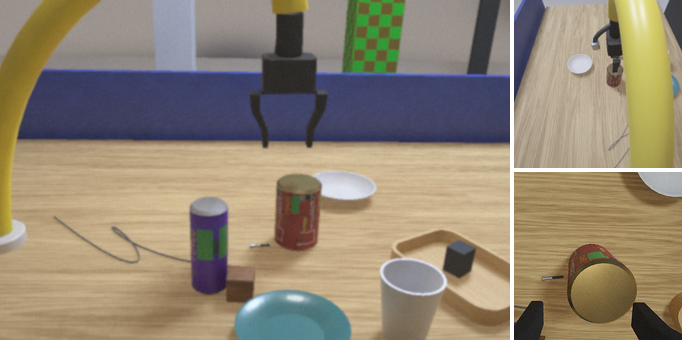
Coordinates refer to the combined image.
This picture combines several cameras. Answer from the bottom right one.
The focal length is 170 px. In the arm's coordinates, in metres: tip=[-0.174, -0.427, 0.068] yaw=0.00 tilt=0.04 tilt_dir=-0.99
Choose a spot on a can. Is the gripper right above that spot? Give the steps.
Can: at (599, 285)
Where the gripper would land: (582, 283)
Error right in the image: about 0.018 m
Error up in the image: about -0.001 m
Image right, in the arm's axes = (cos(yaw), sin(yaw)) = (cos(0.00), sin(0.00)) = (1.000, 0.000)
Image up, in the arm's axes = (-sin(yaw), cos(yaw)) = (0.000, 1.000)
Move = error right * image right + error up * image up = 0.018 * (1.000, 0.000) + (-0.001) * (0.000, 1.000) = (0.018, -0.001) m
New position = tip + move = (-0.174, -0.427) + (0.018, -0.001) = (-0.156, -0.428) m
Distance to move = sqrt(0.018^2 + (-0.001)^2) = 0.018 m
Lined up (within 0.02 m)? 0.018 < 0.02, so yes
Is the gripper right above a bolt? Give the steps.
Bolt: at (552, 277)
Where the gripper would land: (582, 283)
Error right in the image: about -0.042 m
Error up in the image: about -0.031 m (measured in the arm's xy plane; from this camera angle, the point appears above the landing spot)
Image right, in the arm's axes = (cos(yaw), sin(yaw)) = (cos(0.00), sin(0.00)) = (1.000, 0.000)
Image up, in the arm's axes = (-sin(yaw), cos(yaw)) = (0.000, 1.000)
Move = error right * image right + error up * image up = -0.042 * (1.000, 0.000) + (-0.031) * (0.000, 1.000) = (-0.042, -0.031) m
New position = tip + move = (-0.174, -0.427) + (-0.042, -0.031) = (-0.216, -0.458) m
Distance to move = sqrt((-0.042)^2 + (-0.031)^2) = 0.052 m
Lined up (within 0.02 m)? 0.052 >= 0.02, so no
